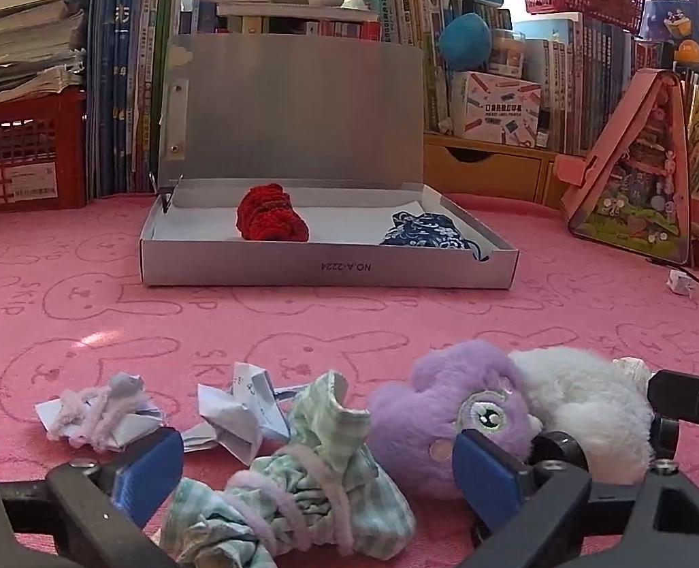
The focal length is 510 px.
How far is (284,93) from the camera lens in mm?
583

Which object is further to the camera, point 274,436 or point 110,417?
point 110,417

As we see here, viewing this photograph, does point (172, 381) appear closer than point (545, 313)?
Yes

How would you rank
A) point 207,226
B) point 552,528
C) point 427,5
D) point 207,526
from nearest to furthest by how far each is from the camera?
point 552,528, point 207,526, point 207,226, point 427,5

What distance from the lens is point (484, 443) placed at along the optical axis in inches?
5.12

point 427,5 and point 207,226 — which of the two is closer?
point 207,226

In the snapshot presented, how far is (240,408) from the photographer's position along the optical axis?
178 mm

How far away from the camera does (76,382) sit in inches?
9.37

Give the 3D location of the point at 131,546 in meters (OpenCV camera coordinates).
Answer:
(-0.032, 0.039, 0.064)

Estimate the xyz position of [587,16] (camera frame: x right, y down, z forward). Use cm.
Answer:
(37.9, -42.7, 66.3)

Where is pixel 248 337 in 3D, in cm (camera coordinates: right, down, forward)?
(-6.1, 3.2, 30.3)

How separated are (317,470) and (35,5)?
1.914 feet

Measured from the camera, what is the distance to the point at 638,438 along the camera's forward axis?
0.20m

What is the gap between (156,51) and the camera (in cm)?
54.1

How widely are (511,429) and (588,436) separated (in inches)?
1.45

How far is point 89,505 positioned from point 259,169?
1.780 feet

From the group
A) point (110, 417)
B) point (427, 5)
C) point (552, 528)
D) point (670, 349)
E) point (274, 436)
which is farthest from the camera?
point (427, 5)

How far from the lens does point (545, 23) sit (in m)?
0.69

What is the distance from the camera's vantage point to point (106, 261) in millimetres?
388

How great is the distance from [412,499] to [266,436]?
0.07 m

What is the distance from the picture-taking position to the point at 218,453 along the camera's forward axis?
20.8cm

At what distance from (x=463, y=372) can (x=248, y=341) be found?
14.0 cm
